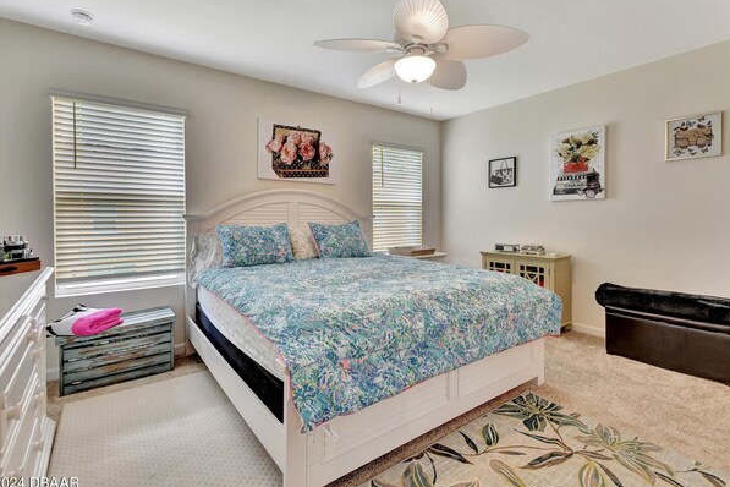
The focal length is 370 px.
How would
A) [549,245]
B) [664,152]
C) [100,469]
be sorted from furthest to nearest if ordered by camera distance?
[549,245]
[664,152]
[100,469]

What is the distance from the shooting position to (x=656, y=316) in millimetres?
2831

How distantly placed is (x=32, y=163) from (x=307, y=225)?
2.16m

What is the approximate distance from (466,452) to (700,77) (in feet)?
11.1

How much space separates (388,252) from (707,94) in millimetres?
3240

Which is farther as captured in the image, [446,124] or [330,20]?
[446,124]

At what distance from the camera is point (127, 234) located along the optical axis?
9.85 feet

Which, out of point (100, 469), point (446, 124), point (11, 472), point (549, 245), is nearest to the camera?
point (11, 472)

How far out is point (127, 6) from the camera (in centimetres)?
236

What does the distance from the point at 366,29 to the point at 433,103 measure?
1869 mm

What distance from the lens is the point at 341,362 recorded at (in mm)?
1458

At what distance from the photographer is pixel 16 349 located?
113 cm

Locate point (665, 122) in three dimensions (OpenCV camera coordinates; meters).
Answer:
(2.56, -1.03, 3.08)

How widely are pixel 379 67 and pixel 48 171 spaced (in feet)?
8.15

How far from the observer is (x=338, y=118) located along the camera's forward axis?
4118mm

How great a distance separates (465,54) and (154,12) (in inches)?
79.8

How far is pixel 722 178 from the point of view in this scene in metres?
2.81

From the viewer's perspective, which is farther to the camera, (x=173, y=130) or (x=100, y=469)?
(x=173, y=130)

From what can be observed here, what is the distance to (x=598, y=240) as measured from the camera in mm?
3554

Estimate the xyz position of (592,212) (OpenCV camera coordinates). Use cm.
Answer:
(226, -31, 359)

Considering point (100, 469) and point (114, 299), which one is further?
point (114, 299)

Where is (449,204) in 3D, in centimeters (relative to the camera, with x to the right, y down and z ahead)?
(118, -53, 507)

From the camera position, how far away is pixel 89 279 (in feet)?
9.41
